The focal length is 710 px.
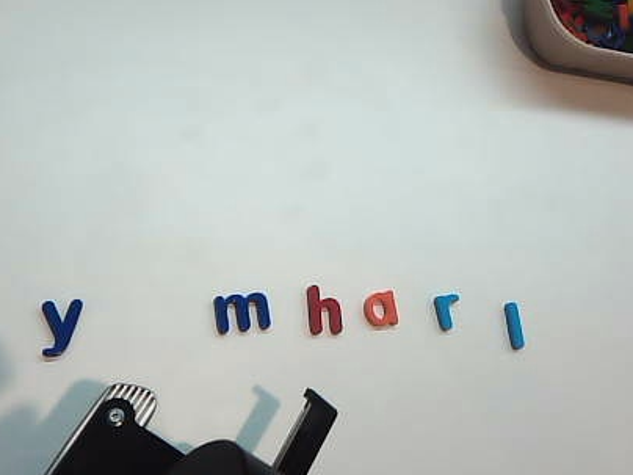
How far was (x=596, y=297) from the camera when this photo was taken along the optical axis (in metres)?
0.531

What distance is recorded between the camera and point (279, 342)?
446mm

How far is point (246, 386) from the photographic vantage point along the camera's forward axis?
431 mm

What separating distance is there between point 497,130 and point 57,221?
330mm

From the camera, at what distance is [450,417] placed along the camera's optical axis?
0.466 m

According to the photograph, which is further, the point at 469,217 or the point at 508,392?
the point at 469,217

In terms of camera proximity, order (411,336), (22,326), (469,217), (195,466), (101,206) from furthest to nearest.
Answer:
(469,217) > (411,336) > (101,206) > (22,326) > (195,466)

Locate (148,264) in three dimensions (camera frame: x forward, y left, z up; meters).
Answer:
(0.436, 0.104, -0.017)

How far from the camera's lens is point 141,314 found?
42.5 cm

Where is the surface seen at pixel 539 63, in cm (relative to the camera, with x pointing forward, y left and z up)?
(58.6, -18.0, 14.1)

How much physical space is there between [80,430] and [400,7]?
40.6cm

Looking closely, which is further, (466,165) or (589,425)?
(466,165)

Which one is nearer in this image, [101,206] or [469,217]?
[101,206]

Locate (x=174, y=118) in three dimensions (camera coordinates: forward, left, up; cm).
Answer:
(47.3, 9.5, 8.0)

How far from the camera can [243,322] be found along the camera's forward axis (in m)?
0.440

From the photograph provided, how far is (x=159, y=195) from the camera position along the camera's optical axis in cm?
45.2

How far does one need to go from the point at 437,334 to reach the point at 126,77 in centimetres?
27.1

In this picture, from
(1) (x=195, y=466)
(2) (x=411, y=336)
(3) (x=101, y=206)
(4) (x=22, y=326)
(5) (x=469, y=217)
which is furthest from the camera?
(5) (x=469, y=217)

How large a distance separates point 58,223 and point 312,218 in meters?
0.164

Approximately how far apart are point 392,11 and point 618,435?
34.7cm

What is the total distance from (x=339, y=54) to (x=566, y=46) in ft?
0.572

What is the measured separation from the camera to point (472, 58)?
56.7cm

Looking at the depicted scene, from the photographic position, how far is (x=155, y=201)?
450 mm
